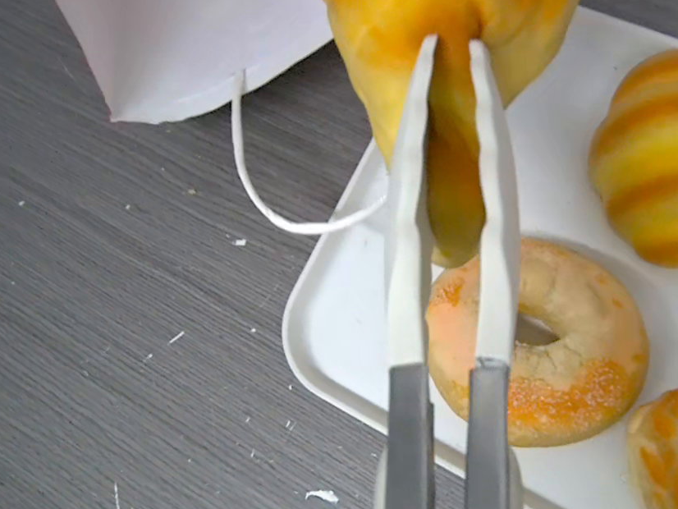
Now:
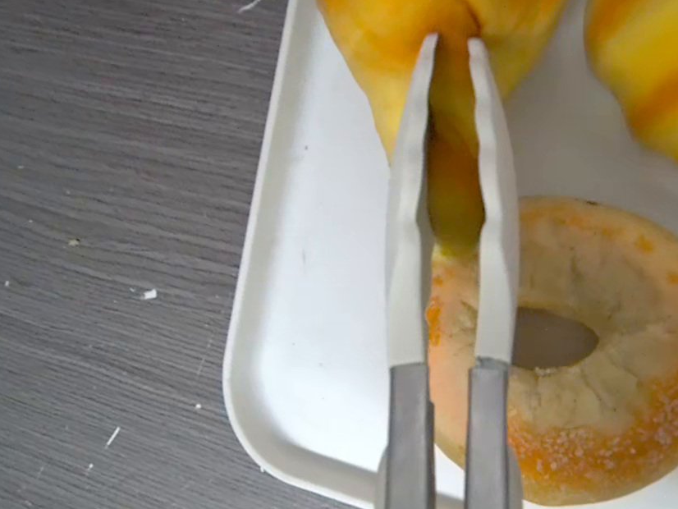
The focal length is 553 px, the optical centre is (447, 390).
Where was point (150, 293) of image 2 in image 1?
[241, 241]
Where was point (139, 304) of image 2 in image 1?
[229, 246]
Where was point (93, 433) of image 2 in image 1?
[161, 332]
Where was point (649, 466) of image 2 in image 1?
[578, 419]
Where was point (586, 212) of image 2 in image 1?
[569, 252]
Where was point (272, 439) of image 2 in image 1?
[309, 366]
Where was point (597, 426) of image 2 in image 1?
[549, 381]
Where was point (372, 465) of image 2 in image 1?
[377, 401]
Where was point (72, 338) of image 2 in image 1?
[167, 258]
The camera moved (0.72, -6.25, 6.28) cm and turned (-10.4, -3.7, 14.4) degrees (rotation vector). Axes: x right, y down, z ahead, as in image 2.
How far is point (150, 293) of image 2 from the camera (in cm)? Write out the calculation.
In image 1: (241, 241)
Lens distortion: small, but non-square pixels can throw off triangulation
Estimated depth ≈ 22.4 cm
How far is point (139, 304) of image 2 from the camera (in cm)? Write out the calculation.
In image 1: (229, 246)
Lens distortion: small, but non-square pixels can throw off triangulation
Estimated depth ≈ 22.5 cm
